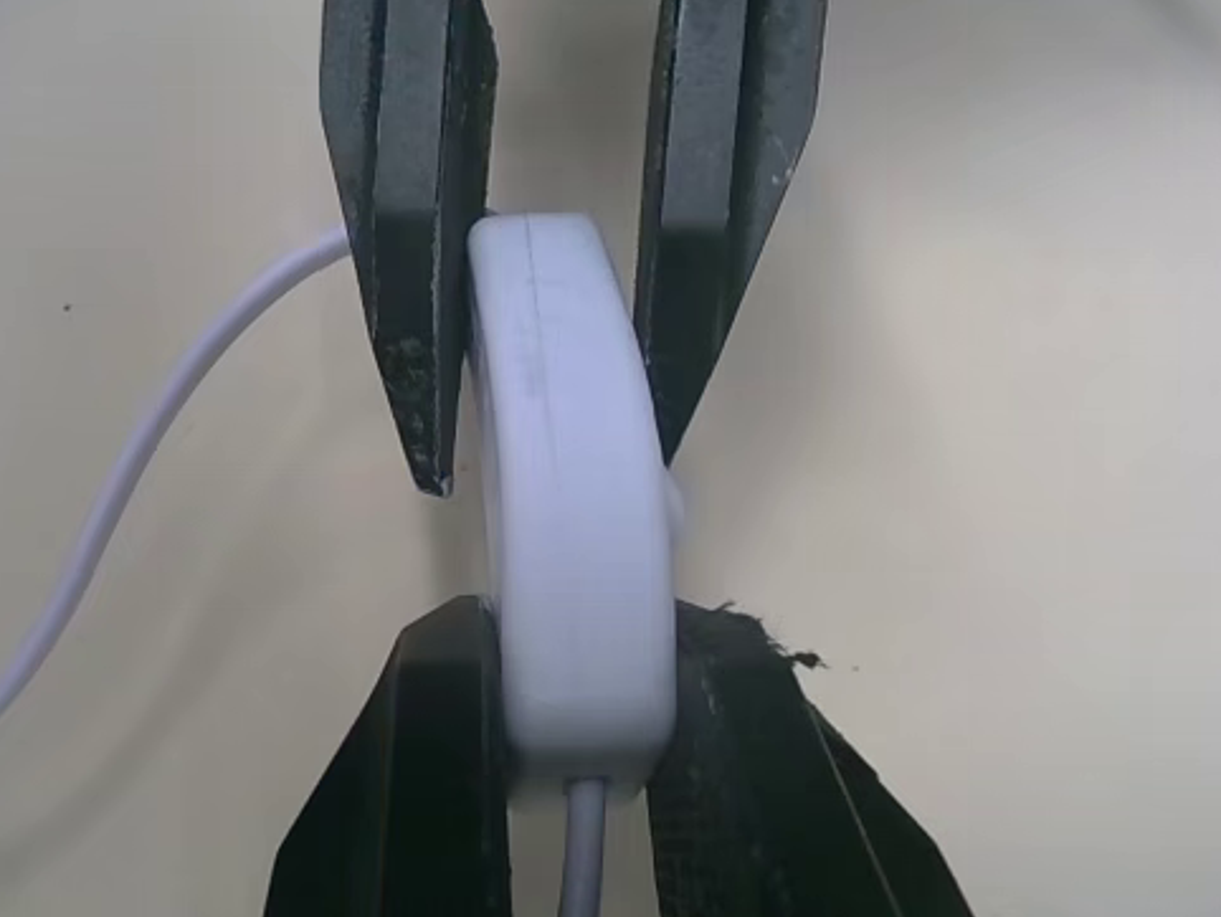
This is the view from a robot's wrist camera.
What depth does the camera see the switch at, in metres? Just the number.
Answer: 0.077
How wide do my fingers need to spread to hold the switch, in metres? Just the number.
Answer: 0.014
